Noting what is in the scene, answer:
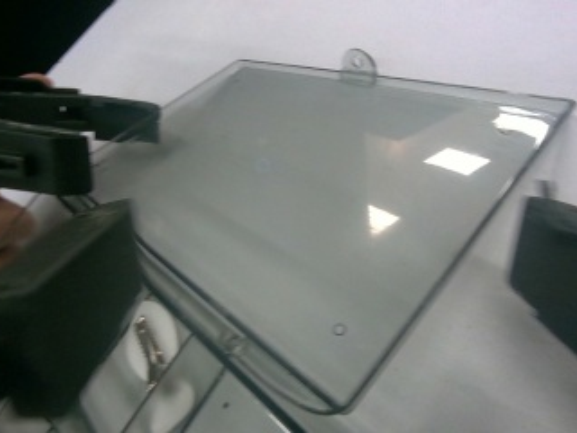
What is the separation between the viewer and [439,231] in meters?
0.131

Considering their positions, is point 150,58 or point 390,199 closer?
point 390,199

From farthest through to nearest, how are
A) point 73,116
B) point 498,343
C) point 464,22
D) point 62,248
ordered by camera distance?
point 73,116 > point 464,22 > point 498,343 > point 62,248

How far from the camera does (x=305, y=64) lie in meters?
0.216

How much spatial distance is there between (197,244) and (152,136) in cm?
8.2

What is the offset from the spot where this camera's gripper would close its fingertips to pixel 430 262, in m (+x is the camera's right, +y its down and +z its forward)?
(0.035, 0.007, 0.015)

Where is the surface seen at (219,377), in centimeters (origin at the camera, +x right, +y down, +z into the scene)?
(-2.5, 5.8, 14.2)

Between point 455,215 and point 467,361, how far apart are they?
0.048 m

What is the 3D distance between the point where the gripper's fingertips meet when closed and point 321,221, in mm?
46

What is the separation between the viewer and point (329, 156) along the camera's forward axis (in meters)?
0.173

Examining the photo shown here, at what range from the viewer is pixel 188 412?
14.0 centimetres

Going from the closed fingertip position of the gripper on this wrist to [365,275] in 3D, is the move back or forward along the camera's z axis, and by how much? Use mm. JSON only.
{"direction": "forward", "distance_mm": 24}

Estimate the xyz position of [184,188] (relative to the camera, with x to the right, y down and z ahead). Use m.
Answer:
(-0.055, -0.015, 0.210)

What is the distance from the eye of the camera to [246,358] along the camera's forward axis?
141mm

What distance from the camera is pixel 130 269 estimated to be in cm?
7.8

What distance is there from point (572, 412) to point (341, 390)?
0.059 m

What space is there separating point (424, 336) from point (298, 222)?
0.067 meters

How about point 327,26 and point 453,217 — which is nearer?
point 453,217

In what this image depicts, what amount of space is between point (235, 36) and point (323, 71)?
10.0 cm

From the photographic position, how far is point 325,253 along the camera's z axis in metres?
0.149

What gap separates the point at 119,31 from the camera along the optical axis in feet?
1.299

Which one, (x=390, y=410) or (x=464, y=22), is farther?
(x=464, y=22)

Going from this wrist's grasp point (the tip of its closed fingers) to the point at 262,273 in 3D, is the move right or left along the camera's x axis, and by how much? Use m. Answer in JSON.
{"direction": "left", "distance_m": 0.022}

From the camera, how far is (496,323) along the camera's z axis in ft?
0.359

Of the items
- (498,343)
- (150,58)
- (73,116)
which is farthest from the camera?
(150,58)

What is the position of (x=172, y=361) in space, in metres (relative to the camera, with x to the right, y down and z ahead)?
(-0.046, 0.057, 0.155)

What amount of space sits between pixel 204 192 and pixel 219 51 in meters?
0.126
